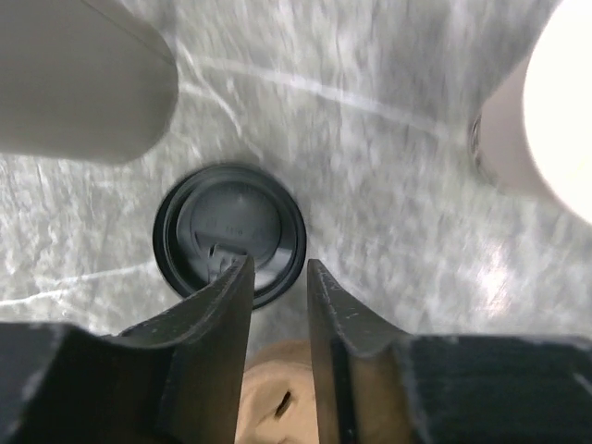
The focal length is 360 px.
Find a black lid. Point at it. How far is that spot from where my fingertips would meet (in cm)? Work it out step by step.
Where the fingertips would meet: at (280, 267), depth ≈ 14.9 cm
Black lid: at (227, 212), depth ≈ 23.2 cm
Ahead = object depth − fingertip depth = 23.2 − 14.9 = 8.3 cm
Right of the fingertips ≈ -3.7 cm
Down from the fingertips ≈ -2.5 cm
Distance = √(ahead² + right² + down²) = √(8.3² + (-3.7)² + (-2.5)²) = 9.4 cm
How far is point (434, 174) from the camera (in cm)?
21.9
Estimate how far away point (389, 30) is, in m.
0.216
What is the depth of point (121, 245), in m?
0.262
